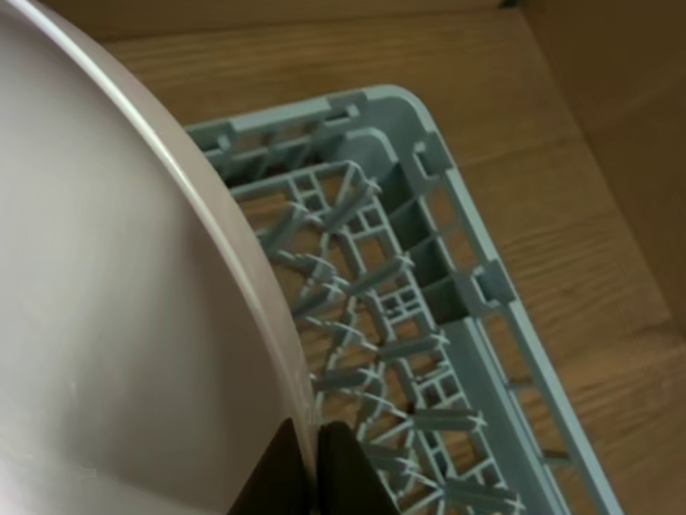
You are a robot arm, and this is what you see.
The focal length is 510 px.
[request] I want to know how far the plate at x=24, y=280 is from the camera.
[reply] about 12.0 cm
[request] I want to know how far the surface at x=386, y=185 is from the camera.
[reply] about 40.3 cm
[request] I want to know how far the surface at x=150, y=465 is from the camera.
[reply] about 12.7 cm
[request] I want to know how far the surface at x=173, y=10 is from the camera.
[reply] about 38.9 cm
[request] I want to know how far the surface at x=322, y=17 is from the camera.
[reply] about 46.9 cm
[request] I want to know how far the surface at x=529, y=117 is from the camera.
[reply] about 54.1 cm
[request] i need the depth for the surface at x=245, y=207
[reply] about 38.4 cm
